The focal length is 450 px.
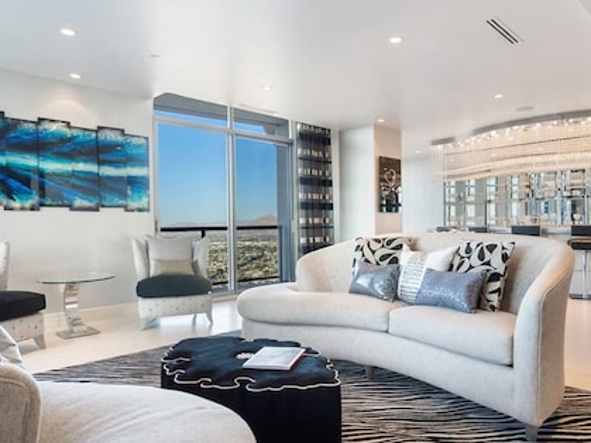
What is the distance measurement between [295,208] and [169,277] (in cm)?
309

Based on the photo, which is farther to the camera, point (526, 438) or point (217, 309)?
point (217, 309)

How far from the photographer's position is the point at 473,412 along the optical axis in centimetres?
242

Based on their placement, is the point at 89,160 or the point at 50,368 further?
the point at 89,160

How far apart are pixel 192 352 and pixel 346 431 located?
0.87 metres

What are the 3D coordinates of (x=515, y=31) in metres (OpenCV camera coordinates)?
(1.82, -1.57, 3.57)

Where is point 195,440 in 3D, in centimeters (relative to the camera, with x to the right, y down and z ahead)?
(-24, 53, 109)

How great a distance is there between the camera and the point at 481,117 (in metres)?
6.76

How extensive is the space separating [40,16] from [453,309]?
3.64 metres

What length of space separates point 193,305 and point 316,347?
2109mm

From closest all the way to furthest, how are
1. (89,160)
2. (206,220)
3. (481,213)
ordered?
(89,160), (206,220), (481,213)

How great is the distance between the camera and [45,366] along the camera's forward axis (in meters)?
3.56

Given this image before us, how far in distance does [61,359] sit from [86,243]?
6.09ft

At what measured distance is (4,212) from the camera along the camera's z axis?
4.82 metres

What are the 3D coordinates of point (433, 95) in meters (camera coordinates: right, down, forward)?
(1.74, -1.58, 5.48)

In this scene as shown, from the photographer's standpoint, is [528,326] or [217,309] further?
[217,309]

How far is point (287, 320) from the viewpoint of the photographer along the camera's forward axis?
3.27 meters

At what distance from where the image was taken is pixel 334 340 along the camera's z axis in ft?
10.0

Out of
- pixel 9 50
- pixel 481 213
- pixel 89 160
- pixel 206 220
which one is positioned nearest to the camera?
pixel 9 50

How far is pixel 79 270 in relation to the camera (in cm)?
526

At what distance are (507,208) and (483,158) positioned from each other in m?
1.41

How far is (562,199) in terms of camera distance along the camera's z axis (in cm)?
747

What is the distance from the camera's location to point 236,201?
687 centimetres
